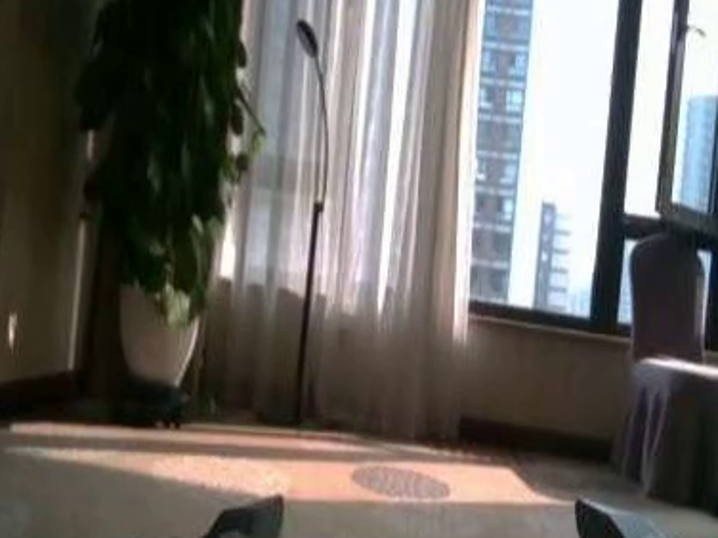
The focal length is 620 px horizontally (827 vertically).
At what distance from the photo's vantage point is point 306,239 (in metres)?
3.149

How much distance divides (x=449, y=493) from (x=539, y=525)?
33.5 cm

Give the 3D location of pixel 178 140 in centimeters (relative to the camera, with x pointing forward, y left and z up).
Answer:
(243.2, 68.3, 36.5)

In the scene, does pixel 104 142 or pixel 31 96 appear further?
pixel 104 142

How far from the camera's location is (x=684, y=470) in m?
2.403

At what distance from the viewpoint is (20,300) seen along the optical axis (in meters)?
2.404

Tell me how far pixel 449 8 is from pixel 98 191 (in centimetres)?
174.7

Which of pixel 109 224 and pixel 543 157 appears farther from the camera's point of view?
pixel 543 157

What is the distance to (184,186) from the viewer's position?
7.937ft

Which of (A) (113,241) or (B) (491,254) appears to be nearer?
(A) (113,241)

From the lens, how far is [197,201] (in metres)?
2.448

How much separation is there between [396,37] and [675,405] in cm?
183.7

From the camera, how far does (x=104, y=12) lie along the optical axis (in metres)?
2.561

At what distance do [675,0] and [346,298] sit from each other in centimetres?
191.9

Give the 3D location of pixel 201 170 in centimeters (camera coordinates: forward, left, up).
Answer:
(247.3, 60.9, 28.4)

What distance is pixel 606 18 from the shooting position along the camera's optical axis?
3.246 m

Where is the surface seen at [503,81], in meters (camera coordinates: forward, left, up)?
(3.288, -0.767, 0.746)

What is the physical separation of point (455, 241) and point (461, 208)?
0.406 ft

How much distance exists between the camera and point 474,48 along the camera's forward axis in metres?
3.073

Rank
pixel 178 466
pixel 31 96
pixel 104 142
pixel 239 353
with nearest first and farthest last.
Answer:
pixel 178 466 < pixel 31 96 < pixel 104 142 < pixel 239 353

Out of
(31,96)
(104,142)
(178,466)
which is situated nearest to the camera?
(178,466)

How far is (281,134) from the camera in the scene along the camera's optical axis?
10.514 ft

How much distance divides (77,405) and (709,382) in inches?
102.29
